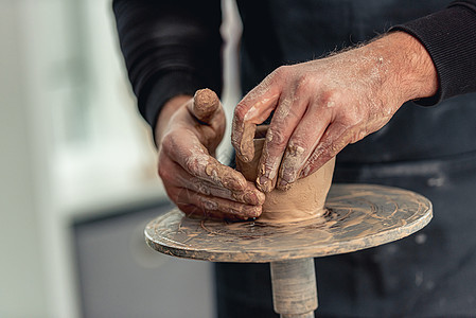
Quick one: the surface at 339,77 nearer the lens than the surface at 212,135? Yes or no? Answer: Yes.
Using depth, how far is the pottery wheel head at 298,237 from the clay pot at 294,196? No need to be exact. Answer: About 4 inches.
Which is further into the scene, the clay pot or the surface at 236,267? Answer: I think the surface at 236,267.
How far off is the pottery wheel head from whoever took this picture? No need to be exact. Answer: Depth: 34 inches.
What distance is the surface at 442,206 from the camera at? No need to be exact. Answer: Around 44 inches.
From the surface at 236,267, how far is the surface at 212,135? No need to be exact. Answer: Just about 10 inches.
